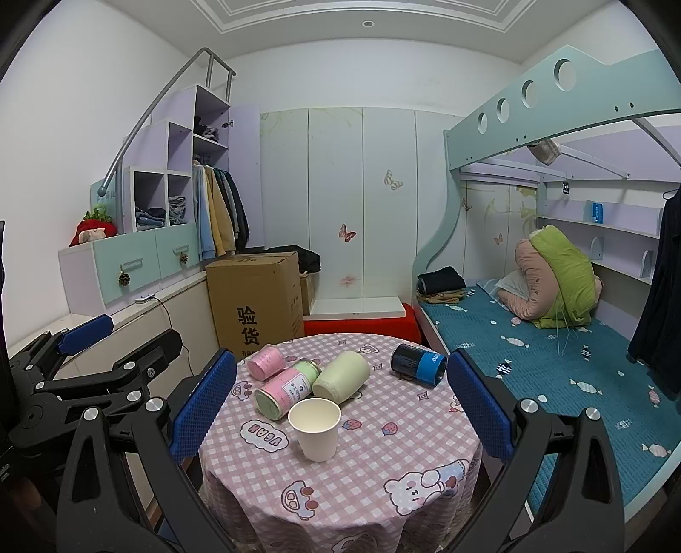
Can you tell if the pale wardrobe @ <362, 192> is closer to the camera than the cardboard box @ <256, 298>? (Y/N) N.
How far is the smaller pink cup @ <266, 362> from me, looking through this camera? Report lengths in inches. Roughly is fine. ~22 in.
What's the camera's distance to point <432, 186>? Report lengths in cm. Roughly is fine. ~181 cm.
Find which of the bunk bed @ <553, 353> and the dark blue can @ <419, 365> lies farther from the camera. The bunk bed.
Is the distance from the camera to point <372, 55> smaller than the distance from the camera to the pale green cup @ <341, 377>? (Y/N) N.
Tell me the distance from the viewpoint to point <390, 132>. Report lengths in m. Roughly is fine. ~1.73 m.
